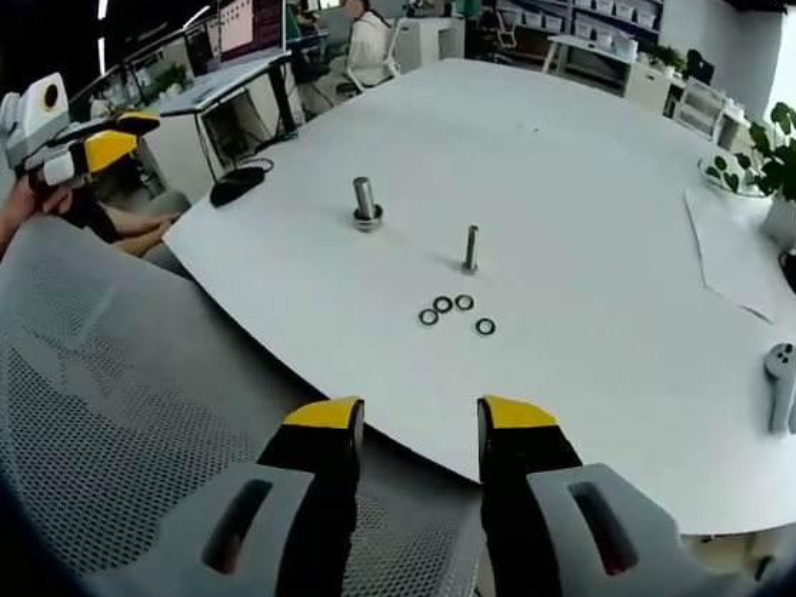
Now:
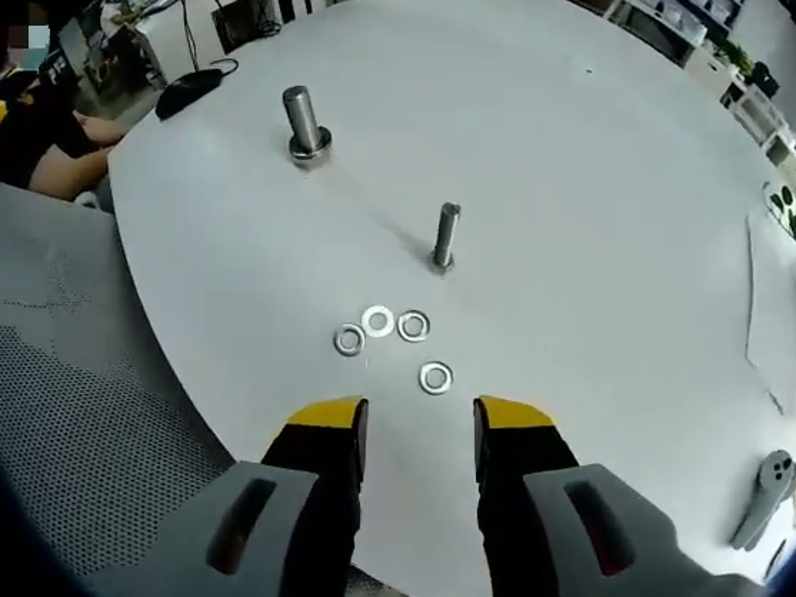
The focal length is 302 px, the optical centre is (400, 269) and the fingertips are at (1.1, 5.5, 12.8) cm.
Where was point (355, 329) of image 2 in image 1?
[430, 309]
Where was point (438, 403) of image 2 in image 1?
[490, 342]
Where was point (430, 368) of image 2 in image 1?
[480, 323]
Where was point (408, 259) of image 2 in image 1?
[447, 270]
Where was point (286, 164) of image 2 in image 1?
[351, 231]
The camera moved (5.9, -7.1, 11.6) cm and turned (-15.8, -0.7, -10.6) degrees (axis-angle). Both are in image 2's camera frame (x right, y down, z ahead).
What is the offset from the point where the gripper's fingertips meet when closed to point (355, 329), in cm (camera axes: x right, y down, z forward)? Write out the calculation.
In image 1: (430, 309)
Lens distortion: small
Without the rotation = (430, 309) rotated by (15.8, 0.7, 10.6) degrees = (434, 231)
Disparity in y = 231 - 329 = -98 px
Pixels from centre = 231 - 269 = -38 px
Depth = (focal length * move down - pixels from centre * move ahead) / disparity = (302 * (-7.1) - (-38) * 11.6) / (-98) = (-2144.2 - (-440.8)) / (-98) = -1703.4 / (-98) = 17.4 cm
Right of the camera = (x - centre x) * depth / focal length = (355 - 400) * 17.4 / 302 = -2.6 cm
Down from the camera = (y - centre y) * depth / focal length = (329 - 269) * 17.4 / 302 = 3.5 cm
From the fingertips = (right, down, depth) - fingertips = (-2.6, 3.5, 17.4) - (1.1, 5.5, 12.8) = (-3.7, -2.0, 4.6) cm
Would closing now pinch that exact spot? no
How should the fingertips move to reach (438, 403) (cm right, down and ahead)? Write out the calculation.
In image 1: (490, 342)
Lens distortion: small
Without the rotation = (490, 342) rotated by (15.8, 0.7, 10.6) degrees = (484, 273)
Disparity in y = 273 - 403 = -130 px
Pixels from centre = 273 - 269 = 4 px
Depth = (focal length * move down - pixels from centre * move ahead) / disparity = (302 * (-7.1) - 4 * 11.6) / (-130) = (-2144.2 - 46.4) / (-130) = -2190.6 / (-130) = 16.9 cm
Right of the camera ~ 2.3 cm
Down from the camera ~ 8.1 cm
From the fingertips = (right, down, depth) - fingertips = (2.3, 8.1, 16.9) - (1.1, 5.5, 12.8) = (1.2, 2.6, 4.1) cm
Would closing now pinch that exact spot? no
